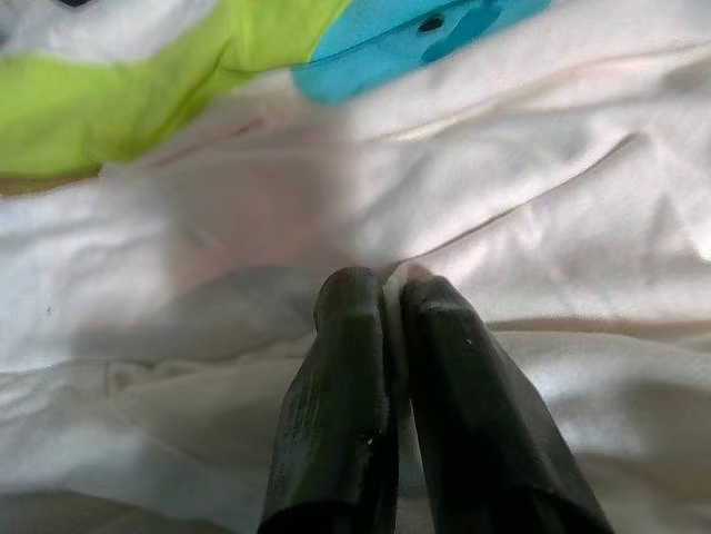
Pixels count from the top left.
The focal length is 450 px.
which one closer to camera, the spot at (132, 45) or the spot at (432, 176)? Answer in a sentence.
Out of the spot at (132, 45) and the spot at (432, 176), closest to the camera is the spot at (432, 176).
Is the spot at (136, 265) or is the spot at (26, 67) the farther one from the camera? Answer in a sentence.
Between the spot at (136, 265) and the spot at (26, 67), the object deeper in the scene is the spot at (26, 67).
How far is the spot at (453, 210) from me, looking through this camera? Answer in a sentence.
The spot at (453, 210) has a depth from the camera of 10.6 centimetres.
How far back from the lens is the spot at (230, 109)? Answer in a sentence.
The z-distance from the camera to the spot at (230, 109) is 14.7 centimetres.
